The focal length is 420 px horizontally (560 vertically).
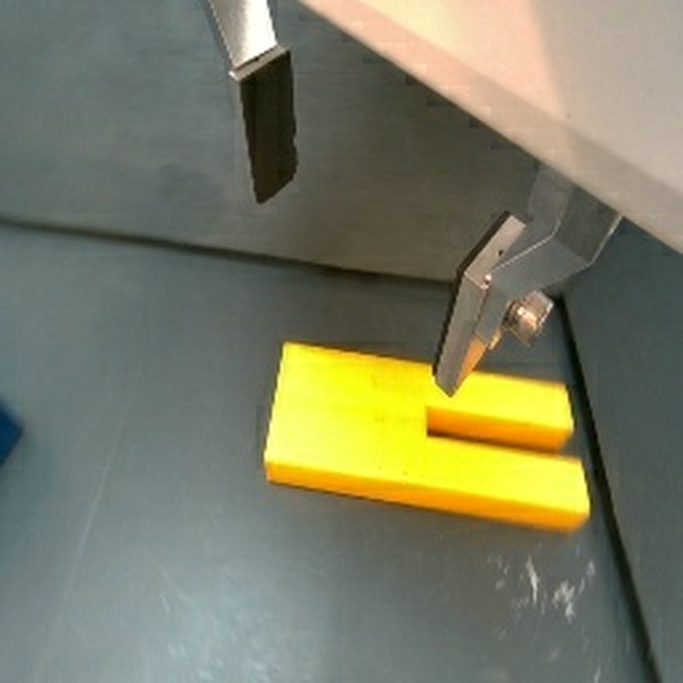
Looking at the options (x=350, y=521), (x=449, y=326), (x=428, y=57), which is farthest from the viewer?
(x=350, y=521)

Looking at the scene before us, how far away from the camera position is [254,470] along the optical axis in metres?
0.21

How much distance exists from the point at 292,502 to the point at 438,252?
0.14 meters

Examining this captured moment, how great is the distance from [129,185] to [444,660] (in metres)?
0.27

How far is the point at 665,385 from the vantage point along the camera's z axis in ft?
0.67

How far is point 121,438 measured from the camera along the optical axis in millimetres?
214

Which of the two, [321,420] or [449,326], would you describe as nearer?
[449,326]

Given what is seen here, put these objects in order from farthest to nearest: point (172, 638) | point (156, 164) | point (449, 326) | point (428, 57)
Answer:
point (156, 164), point (172, 638), point (449, 326), point (428, 57)

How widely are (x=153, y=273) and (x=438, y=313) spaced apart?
7.22 inches

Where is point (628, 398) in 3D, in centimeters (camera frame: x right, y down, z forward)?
(15.3, 2.2, 21.4)

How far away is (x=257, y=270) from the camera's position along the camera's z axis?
273mm

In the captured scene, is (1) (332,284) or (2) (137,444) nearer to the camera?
(2) (137,444)

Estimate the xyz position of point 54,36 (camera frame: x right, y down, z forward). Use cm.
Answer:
(-17.2, -14.1, 25.5)

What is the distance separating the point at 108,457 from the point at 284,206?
0.15 meters

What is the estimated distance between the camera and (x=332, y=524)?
199mm

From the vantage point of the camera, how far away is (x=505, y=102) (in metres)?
0.07

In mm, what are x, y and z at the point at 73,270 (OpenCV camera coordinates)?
(-167, -34, 265)

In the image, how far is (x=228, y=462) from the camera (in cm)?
21.1

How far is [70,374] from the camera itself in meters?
0.23

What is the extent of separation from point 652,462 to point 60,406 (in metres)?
0.30

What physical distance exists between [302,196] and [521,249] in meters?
0.18

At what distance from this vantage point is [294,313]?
25.8 centimetres

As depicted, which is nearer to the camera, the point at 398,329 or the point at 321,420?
the point at 321,420
